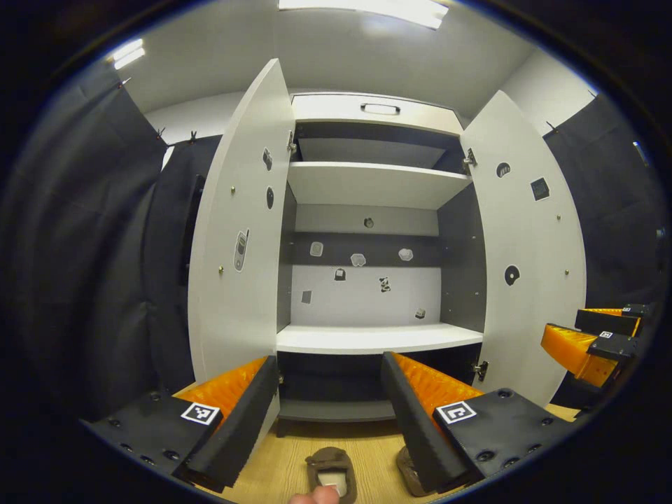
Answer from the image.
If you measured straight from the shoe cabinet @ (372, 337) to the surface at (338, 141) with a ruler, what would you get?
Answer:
Somewhere around 68.3 cm.
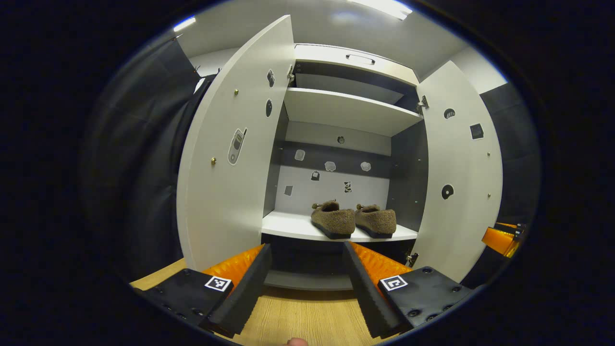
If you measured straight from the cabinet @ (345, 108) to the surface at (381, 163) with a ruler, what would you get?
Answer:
Somewhere around 34.4 cm.
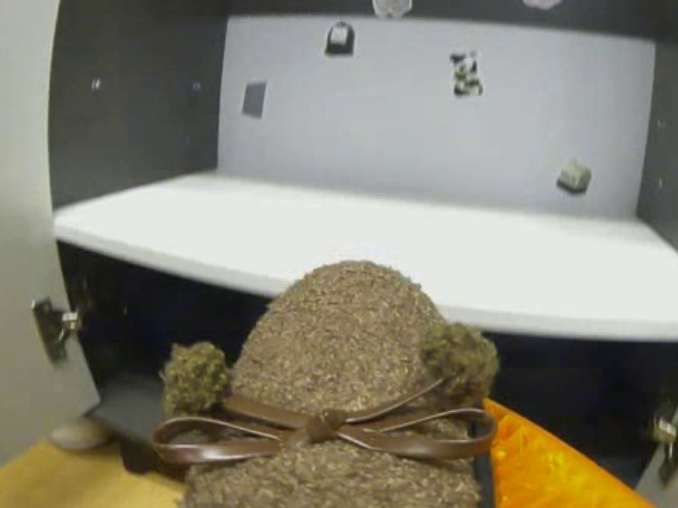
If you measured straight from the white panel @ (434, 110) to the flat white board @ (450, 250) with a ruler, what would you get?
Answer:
Somewhere around 24.1 cm.
